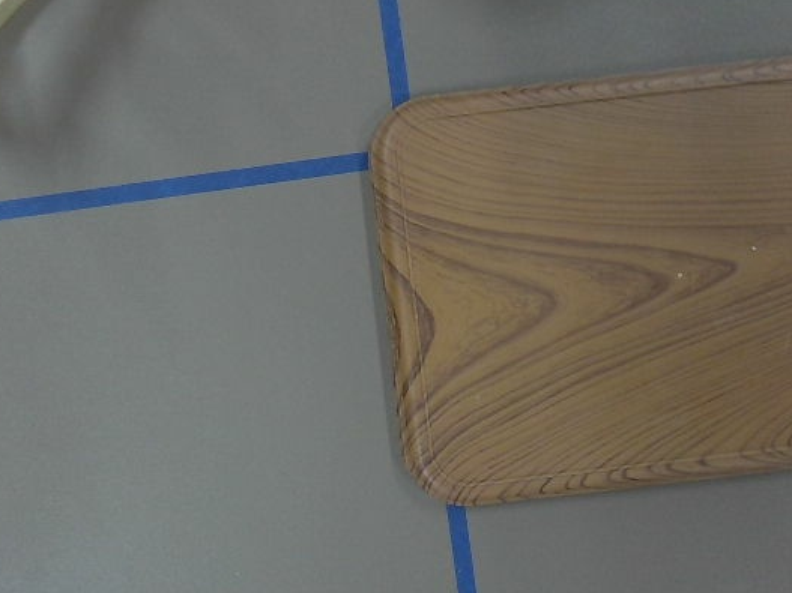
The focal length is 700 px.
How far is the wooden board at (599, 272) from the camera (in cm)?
36.6
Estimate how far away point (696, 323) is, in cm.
36.5
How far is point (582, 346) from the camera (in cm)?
36.5
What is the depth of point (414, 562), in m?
0.374
